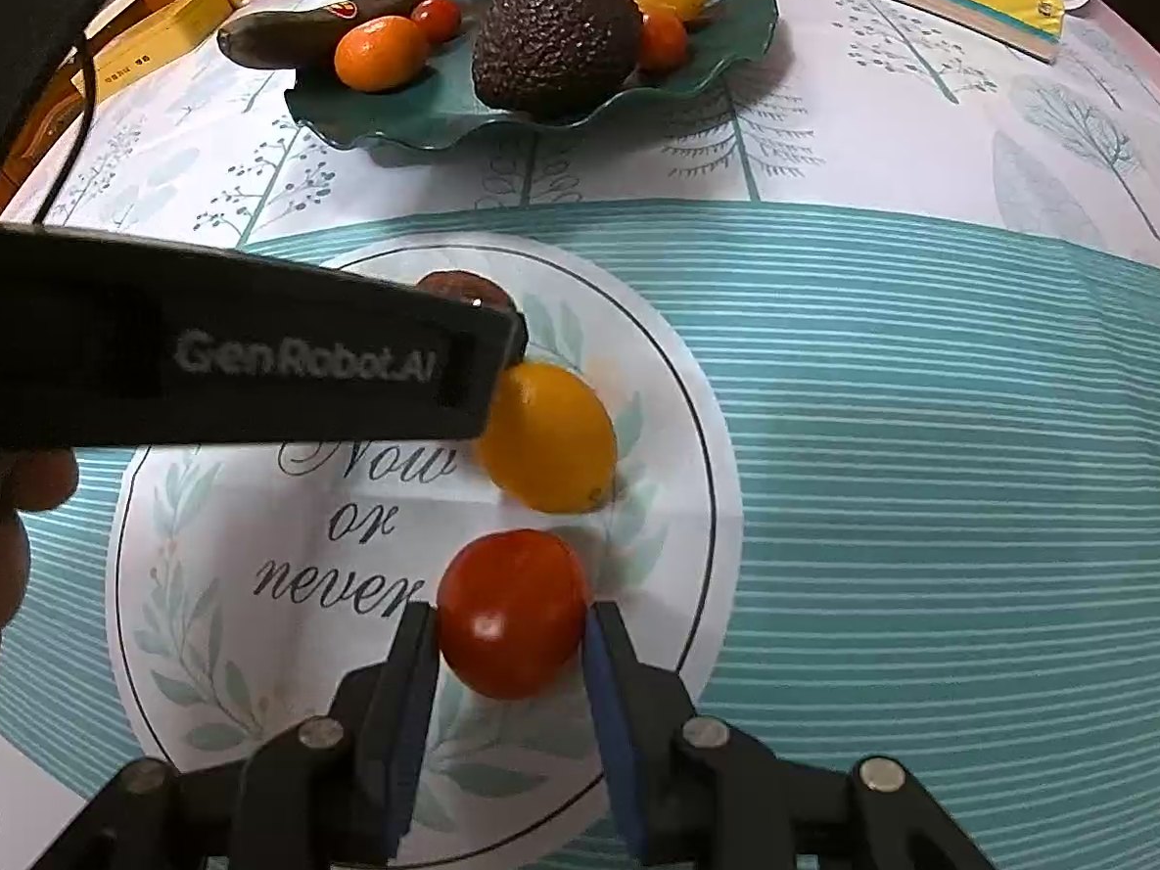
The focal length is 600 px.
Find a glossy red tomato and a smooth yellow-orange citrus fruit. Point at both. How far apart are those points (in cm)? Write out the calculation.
Glossy red tomato: at (512, 610), depth ~ 11.3 cm
Smooth yellow-orange citrus fruit: at (551, 438), depth ~ 12.8 cm
Offset across the image ~ 3.5 cm
Depth offset = 12.8 - 11.3 = 1.5 cm
Straight-line distance = sqrt(offset across the image**2 + depth offset**2) = sqrt(3.5**2 + 1.5**2) = 3.8 cm
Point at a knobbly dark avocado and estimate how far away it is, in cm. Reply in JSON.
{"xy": [556, 35], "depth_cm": 17.1}
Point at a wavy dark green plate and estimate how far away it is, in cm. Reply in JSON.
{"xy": [742, 11], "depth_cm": 20.2}
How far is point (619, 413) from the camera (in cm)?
15.5
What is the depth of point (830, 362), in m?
0.146
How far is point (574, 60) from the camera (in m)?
0.175
